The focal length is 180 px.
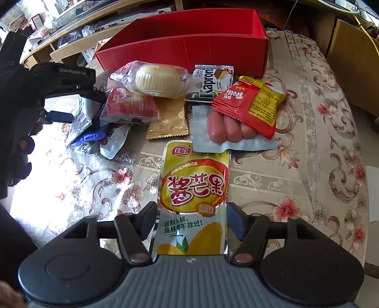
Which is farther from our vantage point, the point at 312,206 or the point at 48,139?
the point at 48,139

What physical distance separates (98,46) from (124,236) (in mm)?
608

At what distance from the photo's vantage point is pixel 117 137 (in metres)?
0.196

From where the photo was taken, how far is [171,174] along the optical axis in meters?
0.183

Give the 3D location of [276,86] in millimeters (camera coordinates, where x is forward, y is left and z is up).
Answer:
(220, -125, 115)

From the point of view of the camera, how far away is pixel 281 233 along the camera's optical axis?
0.078 meters

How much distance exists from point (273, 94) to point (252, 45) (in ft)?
0.257

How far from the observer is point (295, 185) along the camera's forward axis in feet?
0.525

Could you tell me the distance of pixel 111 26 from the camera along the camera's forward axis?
16.28 inches

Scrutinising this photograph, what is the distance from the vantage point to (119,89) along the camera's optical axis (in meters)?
0.199

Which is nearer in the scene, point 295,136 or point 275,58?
point 295,136

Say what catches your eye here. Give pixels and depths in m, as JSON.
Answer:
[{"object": "wafer pack", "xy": [211, 80], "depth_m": 0.217}, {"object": "yellow mango packet", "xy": [192, 187], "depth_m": 0.173}, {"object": "red-and-yellow packet", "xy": [250, 99], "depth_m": 0.180}, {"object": "red box", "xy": [184, 49], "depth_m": 0.219}, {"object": "gold packet", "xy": [168, 118], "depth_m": 0.210}, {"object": "red packet", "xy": [129, 107], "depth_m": 0.187}]

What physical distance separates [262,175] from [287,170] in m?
0.030

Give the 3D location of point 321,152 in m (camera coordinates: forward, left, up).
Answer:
(0.167, -0.154, 0.014)

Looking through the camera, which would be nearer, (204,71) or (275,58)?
(204,71)

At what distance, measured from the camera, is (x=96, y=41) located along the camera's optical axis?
43.3cm

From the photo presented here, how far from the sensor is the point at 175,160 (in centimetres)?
18.9

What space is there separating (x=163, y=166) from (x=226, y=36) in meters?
0.188
